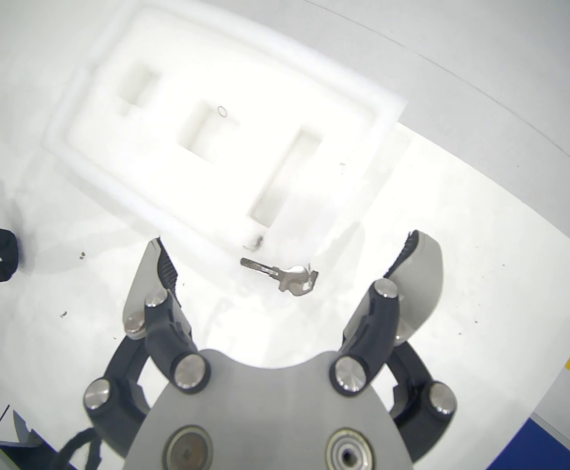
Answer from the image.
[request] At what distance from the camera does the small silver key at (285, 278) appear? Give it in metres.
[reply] 0.17m
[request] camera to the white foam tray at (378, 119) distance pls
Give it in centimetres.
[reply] 17cm
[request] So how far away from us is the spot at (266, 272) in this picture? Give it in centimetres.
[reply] 18cm
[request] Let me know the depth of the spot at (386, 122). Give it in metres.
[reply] 0.17m
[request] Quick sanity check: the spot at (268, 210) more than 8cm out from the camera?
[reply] Yes
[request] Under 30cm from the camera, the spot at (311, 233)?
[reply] Yes
